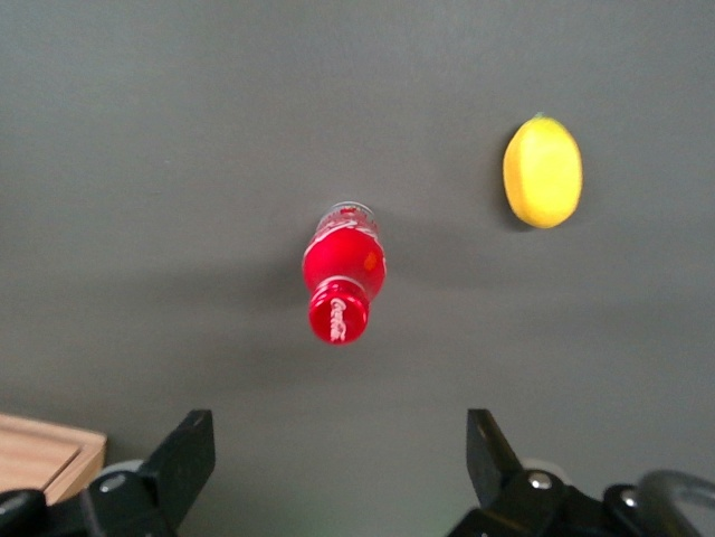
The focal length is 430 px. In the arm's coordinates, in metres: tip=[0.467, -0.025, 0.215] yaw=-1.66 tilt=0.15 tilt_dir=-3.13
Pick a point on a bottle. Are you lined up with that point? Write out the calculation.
Bottle: at (343, 257)
Going straight down, the gripper lands at: (347, 258)
Error right in the image ≈ 0.002 m
Error up in the image ≈ 0.039 m
Image right, in the arm's axes = (cos(yaw), sin(yaw)) = (cos(-1.66), sin(-1.66)) = (-0.089, -0.996)
Image up, in the arm's axes = (-sin(yaw), cos(yaw)) = (0.996, -0.089)
Move = error right × image right + error up × image up = 0.002 × (-0.089, -0.996) + 0.039 × (0.996, -0.089) = (0.039, -0.005) m
Target = tip + move = (0.467, -0.025) + (0.039, -0.005) = (0.506, -0.030) m
Distance to move = √(0.039² + (-0.005)²) = 0.039 m
Lined up (within 0.02 m)? 0.039 ≥ 0.02, so no
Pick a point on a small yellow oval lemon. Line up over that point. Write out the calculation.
Small yellow oval lemon: at (542, 159)
Going straight down, the gripper lands at: (347, 258)
Error right in the image ≈ 0.145 m
Error up in the image ≈ 0.082 m
Image right, in the arm's axes = (cos(yaw), sin(yaw)) = (cos(-1.66), sin(-1.66)) = (-0.089, -0.996)
Image up, in the arm's axes = (-sin(yaw), cos(yaw)) = (0.996, -0.089)
Move = error right × image right + error up × image up = 0.145 × (-0.089, -0.996) + 0.082 × (0.996, -0.089) = (0.069, -0.152) m
Target = tip + move = (0.467, -0.025) + (0.069, -0.152) = (0.536, -0.177) m
Distance to move = √(0.069² + (-0.152)²) = 0.167 m
Lined up before the move (within 0.02 m)? 0.167 ≥ 0.02, so no
